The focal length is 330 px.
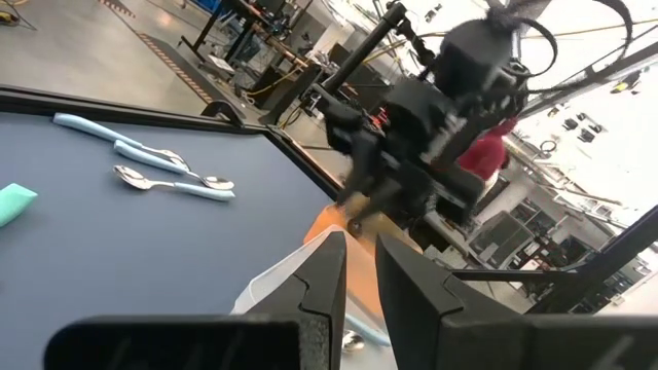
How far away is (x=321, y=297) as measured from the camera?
0.209ft

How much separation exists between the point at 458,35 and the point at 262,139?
0.55 metres

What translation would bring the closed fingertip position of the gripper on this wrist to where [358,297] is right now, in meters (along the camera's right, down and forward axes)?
(0.028, 0.138, 0.370)

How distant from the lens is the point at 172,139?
49.2 centimetres

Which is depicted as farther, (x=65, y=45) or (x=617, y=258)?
(x=65, y=45)

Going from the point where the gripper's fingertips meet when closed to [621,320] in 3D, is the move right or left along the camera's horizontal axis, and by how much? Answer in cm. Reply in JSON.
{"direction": "right", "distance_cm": 2.1}

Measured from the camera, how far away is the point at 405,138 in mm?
347

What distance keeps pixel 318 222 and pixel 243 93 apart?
3.36m

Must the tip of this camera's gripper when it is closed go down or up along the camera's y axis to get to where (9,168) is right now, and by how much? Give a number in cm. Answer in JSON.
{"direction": "up", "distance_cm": 3.6}

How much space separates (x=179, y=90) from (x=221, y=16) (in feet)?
4.14

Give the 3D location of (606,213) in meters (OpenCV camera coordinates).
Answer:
(2.869, 0.259, 3.445)

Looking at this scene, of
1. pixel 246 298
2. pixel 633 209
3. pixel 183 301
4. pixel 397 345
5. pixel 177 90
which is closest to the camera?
pixel 397 345

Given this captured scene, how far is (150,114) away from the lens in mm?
478

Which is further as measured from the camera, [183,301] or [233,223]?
[233,223]

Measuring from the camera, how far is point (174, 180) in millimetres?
415

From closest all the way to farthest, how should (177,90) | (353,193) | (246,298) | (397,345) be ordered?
(397,345)
(246,298)
(353,193)
(177,90)

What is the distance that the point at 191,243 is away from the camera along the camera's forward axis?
35.1 centimetres

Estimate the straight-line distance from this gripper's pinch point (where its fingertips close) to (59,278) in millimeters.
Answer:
241

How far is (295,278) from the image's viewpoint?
0.239ft

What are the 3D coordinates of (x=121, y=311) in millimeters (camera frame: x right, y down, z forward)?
(-155, 91, 243)

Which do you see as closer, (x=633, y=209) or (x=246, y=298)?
(x=246, y=298)

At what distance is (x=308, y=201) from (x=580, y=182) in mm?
3862

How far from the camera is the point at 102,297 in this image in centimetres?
24.1

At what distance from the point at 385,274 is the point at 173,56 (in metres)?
3.75

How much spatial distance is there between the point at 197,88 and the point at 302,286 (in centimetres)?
330.7

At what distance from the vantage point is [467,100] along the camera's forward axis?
0.34m

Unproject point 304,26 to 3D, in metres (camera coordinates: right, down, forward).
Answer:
(-0.304, -1.821, 3.719)
